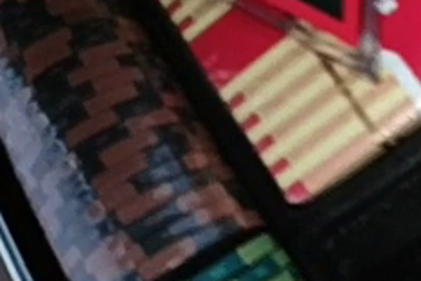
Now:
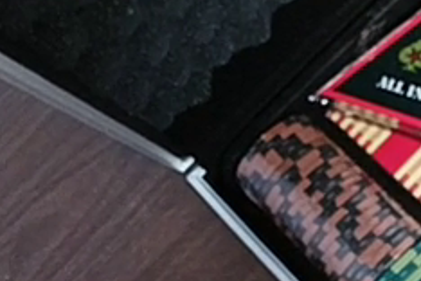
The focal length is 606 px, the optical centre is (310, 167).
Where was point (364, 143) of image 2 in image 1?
[181, 21]
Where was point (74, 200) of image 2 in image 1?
out of view
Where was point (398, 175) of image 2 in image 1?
[227, 94]
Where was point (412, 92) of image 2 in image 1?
out of view
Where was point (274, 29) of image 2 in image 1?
out of view
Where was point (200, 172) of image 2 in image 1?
out of view
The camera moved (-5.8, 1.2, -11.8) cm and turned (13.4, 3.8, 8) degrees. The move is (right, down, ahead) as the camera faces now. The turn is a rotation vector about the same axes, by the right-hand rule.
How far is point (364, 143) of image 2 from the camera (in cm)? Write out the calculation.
In image 1: (181, 21)
Lens distortion: too large to triangulate
Depth by eye: about 23.9 cm
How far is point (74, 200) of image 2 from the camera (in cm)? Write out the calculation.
In image 1: out of view, so can't triangulate
Depth by eye: about 29.1 cm
